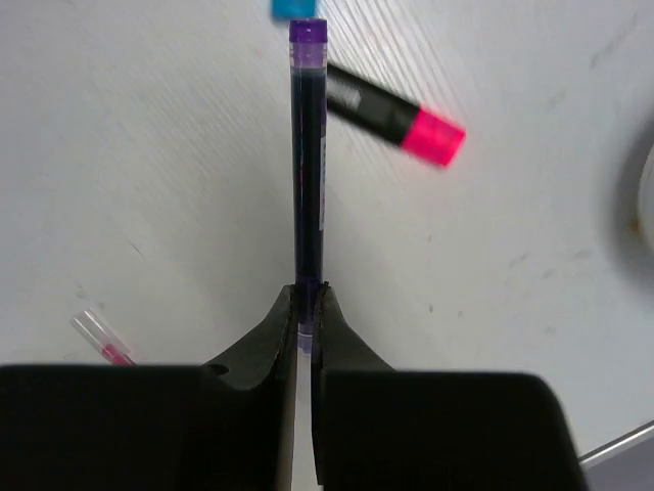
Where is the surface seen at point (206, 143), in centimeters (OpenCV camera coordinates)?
(-7.6, -6.7, 25.0)

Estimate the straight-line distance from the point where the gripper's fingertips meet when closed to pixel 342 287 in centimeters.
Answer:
13.3

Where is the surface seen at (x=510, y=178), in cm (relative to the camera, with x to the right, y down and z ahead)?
(11.9, -4.7, 25.9)

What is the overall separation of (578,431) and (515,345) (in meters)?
0.103

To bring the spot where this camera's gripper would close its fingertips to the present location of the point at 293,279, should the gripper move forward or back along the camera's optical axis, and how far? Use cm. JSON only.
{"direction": "forward", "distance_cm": 13.0}

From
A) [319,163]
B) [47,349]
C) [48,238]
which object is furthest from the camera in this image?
[47,349]

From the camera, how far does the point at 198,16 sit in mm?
229

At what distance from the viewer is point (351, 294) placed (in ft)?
0.928

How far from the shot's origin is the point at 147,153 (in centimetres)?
25.2

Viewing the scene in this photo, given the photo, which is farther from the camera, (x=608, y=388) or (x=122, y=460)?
(x=608, y=388)

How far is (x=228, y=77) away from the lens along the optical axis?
0.239 metres

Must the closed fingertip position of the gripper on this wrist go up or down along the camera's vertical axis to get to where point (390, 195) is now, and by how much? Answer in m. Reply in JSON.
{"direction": "up", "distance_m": 0.053}

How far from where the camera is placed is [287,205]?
10.35 inches

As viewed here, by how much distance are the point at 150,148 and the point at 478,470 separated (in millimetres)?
266

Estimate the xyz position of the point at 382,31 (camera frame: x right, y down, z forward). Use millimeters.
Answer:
(32, -128, 232)

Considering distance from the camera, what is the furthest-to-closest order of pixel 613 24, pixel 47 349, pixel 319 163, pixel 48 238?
pixel 47 349 > pixel 48 238 > pixel 613 24 > pixel 319 163

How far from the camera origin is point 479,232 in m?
0.270

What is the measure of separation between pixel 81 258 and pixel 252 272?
0.388ft

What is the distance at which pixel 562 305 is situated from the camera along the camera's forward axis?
287 mm

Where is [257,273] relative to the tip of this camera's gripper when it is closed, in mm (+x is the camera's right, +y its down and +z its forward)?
(-42, -1, 128)

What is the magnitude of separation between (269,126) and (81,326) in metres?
0.199

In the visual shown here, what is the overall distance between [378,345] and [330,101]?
0.566 feet

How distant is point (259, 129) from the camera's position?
248 mm

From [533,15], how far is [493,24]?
2.4 centimetres

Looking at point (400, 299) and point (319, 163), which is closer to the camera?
point (319, 163)

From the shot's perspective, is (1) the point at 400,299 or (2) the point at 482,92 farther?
(1) the point at 400,299

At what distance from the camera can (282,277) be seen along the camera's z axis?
279mm
